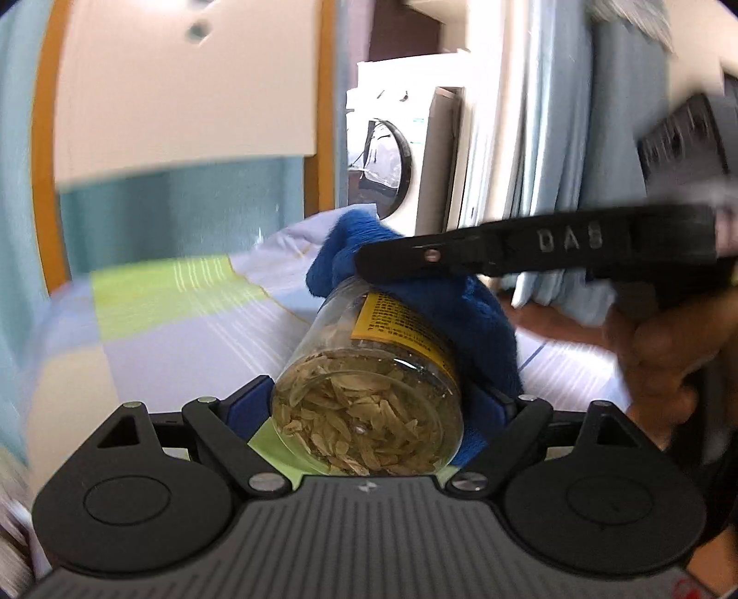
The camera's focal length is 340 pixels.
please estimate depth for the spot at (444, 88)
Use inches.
47.9
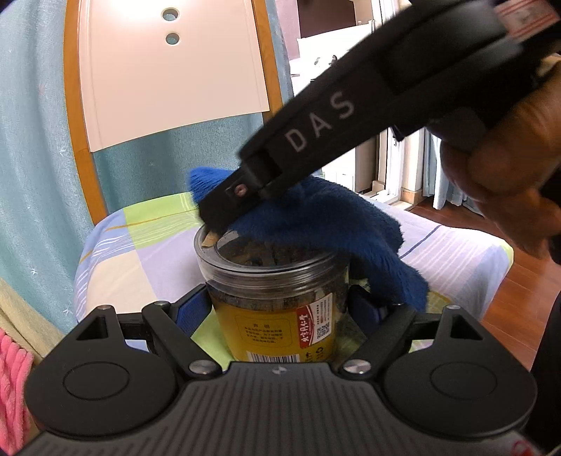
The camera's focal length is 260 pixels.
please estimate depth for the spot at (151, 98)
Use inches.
13.4
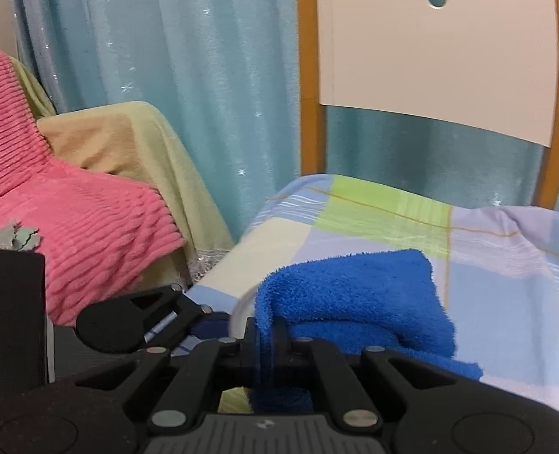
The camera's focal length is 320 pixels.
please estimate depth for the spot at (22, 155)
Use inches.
28.8
